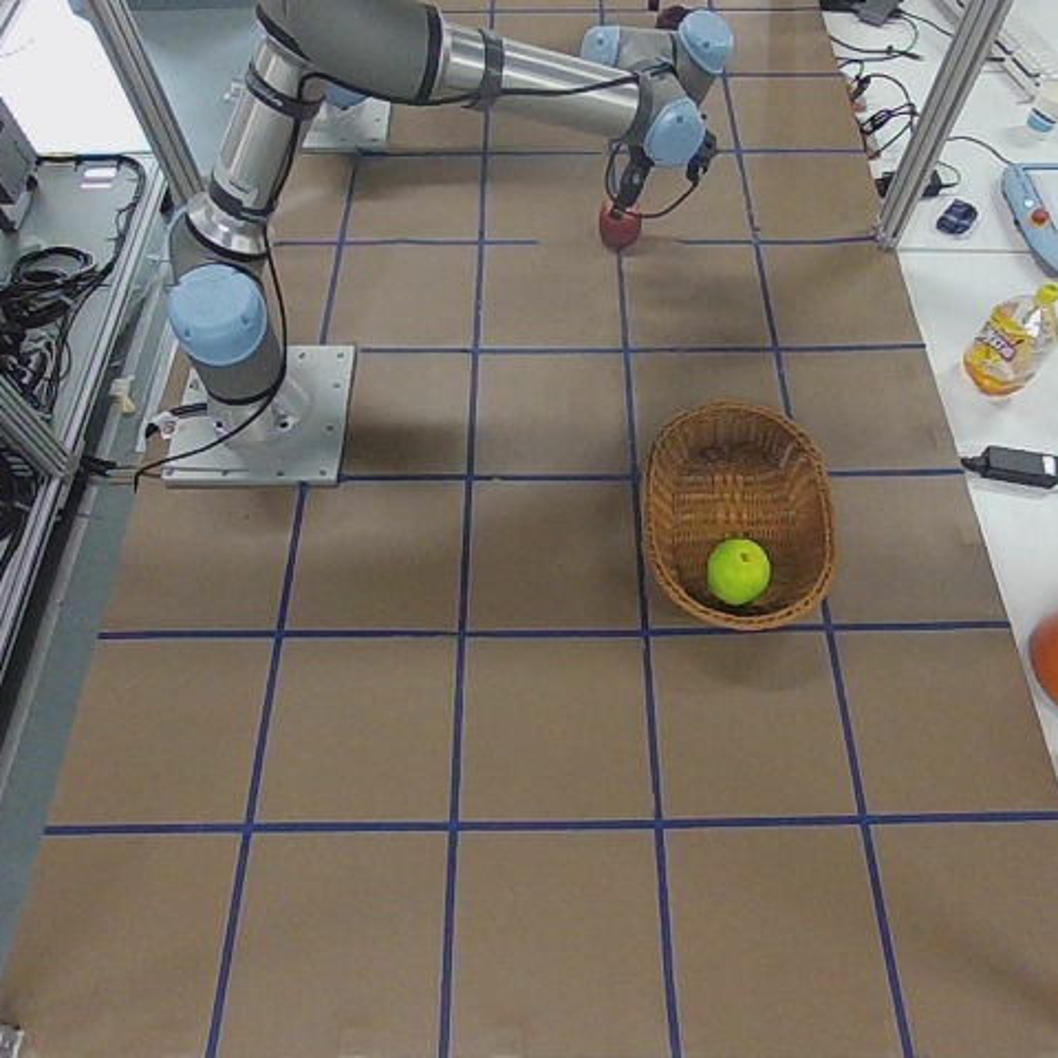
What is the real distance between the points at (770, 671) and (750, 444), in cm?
33.7
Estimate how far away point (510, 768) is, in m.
0.979
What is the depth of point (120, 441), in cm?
217.9
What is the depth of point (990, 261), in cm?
149.9
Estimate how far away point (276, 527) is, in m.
1.144
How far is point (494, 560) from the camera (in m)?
1.116
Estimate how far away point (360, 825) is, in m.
0.948
